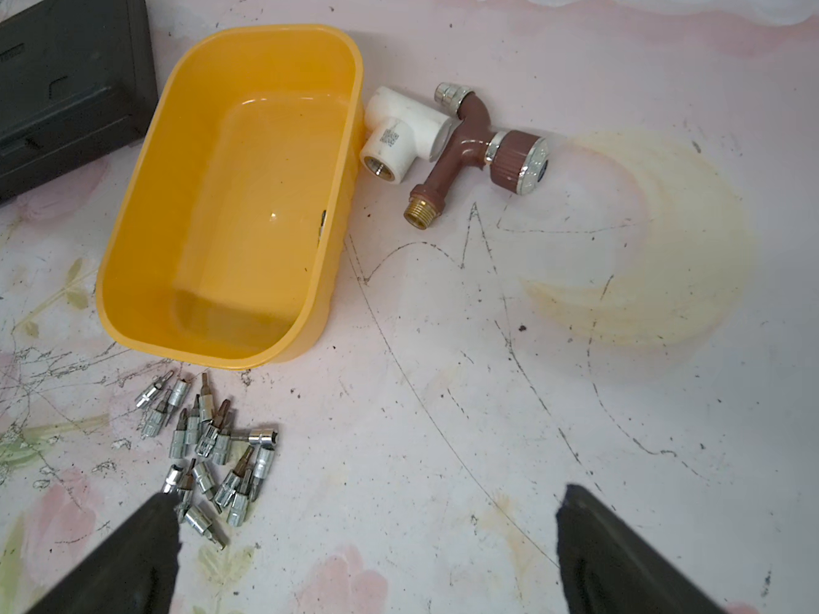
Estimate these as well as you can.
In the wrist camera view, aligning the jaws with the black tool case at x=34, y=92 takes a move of 295 mm left and 59 mm up.
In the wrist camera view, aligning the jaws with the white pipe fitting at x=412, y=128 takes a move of 34 mm right and 41 mm up.
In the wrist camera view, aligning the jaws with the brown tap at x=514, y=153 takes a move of 99 mm right and 31 mm up.
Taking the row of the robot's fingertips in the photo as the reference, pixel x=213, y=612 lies below it.
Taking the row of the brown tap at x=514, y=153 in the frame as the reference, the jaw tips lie below it.
